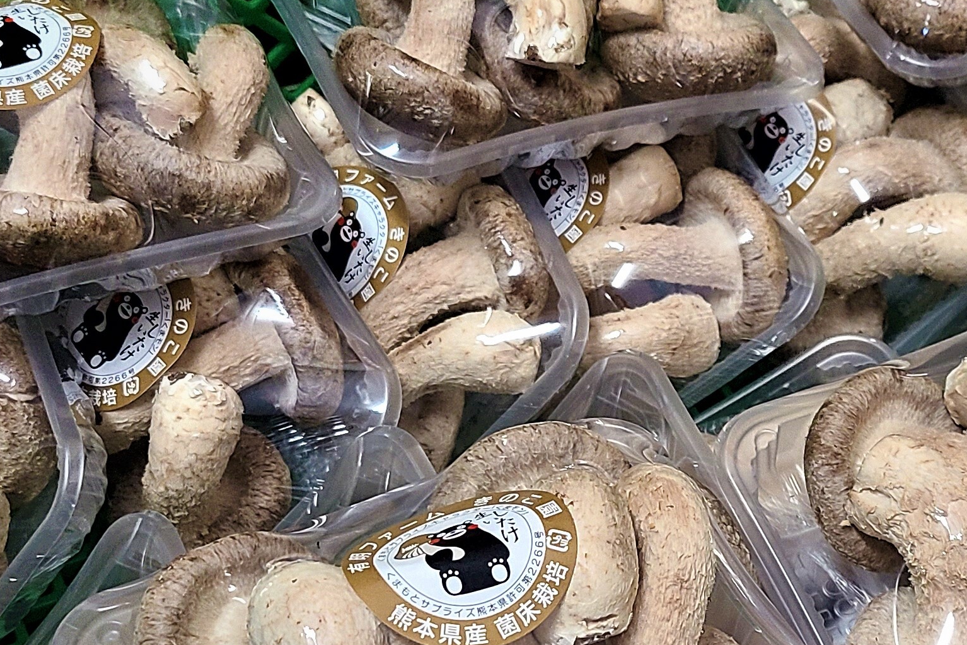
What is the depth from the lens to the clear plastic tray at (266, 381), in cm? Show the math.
Opposite edges: (94, 430), (393, 369)
Actual span parallel to the image plane ≈ 8.4 cm
Apparent span = √((393 - 94)² + (430 - 369)²) = 305 px
Focal length ≈ 1910 px
Depth = focal length × actual span / apparent span = 1910 × 8.4 / 305 = 52.6 cm
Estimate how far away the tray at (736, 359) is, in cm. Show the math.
Opposite edges: (579, 281), (743, 151)
Actual span parallel to the image plane ≈ 6.2 cm
Apparent span = √((743 - 579)² + (281 - 151)²) = 209 px
Depth = focal length × actual span / apparent span = 1910 × 6.2 / 209 = 56.7 cm
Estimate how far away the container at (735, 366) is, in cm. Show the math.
Opposite edges: (580, 282), (743, 150)
Actual span parallel to the image plane ≈ 6.2 cm
Apparent span = √((743 - 580)² + (282 - 150)²) = 210 px
Depth = focal length × actual span / apparent span = 1910 × 6.2 / 210 = 56.4 cm
